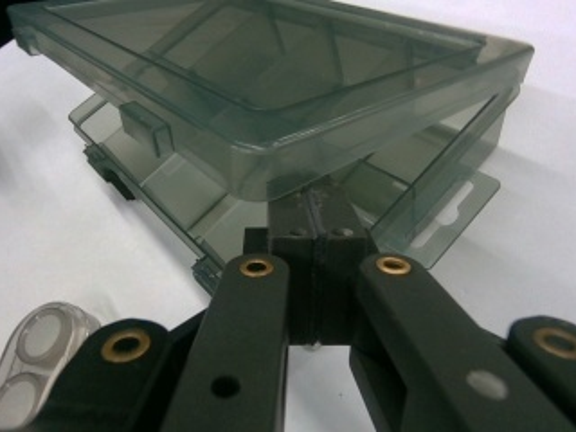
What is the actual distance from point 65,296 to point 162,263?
0.194 ft

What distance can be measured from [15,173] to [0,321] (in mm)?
127

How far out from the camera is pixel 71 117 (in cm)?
22.4

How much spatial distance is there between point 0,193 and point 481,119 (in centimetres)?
31.2

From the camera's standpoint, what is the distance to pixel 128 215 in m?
0.23

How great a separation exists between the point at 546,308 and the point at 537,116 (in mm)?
95

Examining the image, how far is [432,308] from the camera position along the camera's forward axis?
0.06 meters

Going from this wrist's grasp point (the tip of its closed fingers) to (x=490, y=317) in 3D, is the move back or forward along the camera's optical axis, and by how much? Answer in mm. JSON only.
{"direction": "forward", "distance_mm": 31}

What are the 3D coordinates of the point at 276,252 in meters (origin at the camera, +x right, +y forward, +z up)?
(-0.003, 0.082, -0.008)

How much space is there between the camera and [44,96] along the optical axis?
0.34 m

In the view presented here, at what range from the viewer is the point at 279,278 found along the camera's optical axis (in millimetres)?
72

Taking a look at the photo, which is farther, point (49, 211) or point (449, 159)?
point (49, 211)

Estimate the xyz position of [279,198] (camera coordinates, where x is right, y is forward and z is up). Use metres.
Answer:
(-0.002, 0.097, 0.004)

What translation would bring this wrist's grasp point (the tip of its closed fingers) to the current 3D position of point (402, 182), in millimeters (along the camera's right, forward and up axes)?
(49, 72, 22)

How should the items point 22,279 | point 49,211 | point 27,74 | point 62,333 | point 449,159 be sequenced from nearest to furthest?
point 449,159 → point 62,333 → point 22,279 → point 49,211 → point 27,74

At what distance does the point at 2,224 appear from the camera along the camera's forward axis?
10.11 inches

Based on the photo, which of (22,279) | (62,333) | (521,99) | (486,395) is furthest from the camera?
(22,279)

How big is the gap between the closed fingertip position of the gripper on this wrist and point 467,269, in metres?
0.08

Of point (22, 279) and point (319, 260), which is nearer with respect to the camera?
point (319, 260)

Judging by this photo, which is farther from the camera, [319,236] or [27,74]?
[27,74]

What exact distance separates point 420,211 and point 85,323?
155mm

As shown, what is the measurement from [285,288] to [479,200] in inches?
3.63

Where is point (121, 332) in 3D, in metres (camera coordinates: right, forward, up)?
(-0.026, 0.060, -0.018)

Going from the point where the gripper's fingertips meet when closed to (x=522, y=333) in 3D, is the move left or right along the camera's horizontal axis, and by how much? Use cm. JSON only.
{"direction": "right", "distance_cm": 3.1}

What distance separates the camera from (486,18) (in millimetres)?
229

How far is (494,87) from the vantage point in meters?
0.14

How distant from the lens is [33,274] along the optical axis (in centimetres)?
22.2
